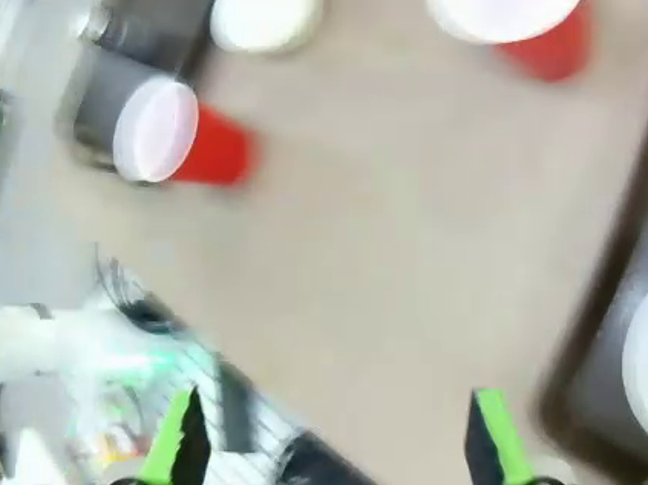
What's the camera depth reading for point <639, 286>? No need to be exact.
~33 cm.
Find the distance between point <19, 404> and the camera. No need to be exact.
~262 cm.
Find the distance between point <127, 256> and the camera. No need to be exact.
~68 cm.
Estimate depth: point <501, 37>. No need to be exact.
~31 cm.
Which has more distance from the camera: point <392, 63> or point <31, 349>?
Point <31, 349>.
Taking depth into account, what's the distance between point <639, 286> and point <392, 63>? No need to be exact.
~28 cm.
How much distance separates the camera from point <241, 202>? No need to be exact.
~56 cm.
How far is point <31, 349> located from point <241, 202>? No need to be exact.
~42 cm.
